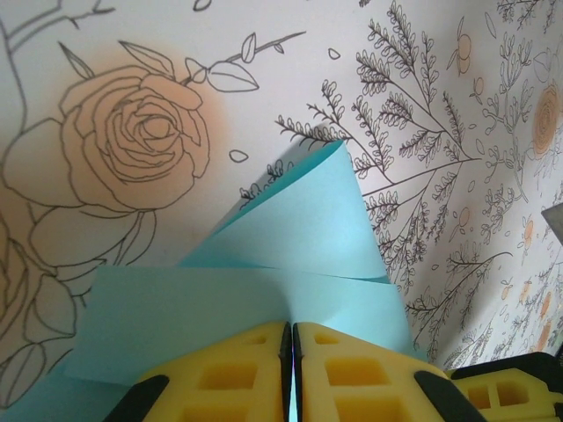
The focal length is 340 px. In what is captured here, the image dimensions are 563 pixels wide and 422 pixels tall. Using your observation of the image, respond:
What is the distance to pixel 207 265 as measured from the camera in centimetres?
7.6

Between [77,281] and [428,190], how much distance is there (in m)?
0.116

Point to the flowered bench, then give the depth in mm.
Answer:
(133, 89), 60 mm

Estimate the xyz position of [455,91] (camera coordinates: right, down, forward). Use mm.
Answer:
(64, -45, 127)

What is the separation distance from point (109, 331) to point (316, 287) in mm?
53

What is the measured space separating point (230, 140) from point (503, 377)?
0.137 meters

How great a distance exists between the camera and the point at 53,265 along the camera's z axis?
0.058 m

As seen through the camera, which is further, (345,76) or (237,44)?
(345,76)

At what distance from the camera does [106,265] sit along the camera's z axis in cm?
6.3

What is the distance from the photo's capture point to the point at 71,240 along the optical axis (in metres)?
0.059

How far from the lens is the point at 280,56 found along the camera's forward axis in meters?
0.077

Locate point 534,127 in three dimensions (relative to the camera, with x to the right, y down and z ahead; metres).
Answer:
(0.136, -0.046, 0.185)

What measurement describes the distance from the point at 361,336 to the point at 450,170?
0.074 meters

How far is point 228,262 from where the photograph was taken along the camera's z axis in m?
0.079

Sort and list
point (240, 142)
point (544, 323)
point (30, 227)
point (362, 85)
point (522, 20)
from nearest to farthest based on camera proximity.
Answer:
point (30, 227), point (240, 142), point (362, 85), point (522, 20), point (544, 323)

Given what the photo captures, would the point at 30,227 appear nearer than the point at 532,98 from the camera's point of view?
Yes

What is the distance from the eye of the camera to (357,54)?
92 millimetres

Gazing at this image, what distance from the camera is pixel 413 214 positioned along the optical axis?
0.125m
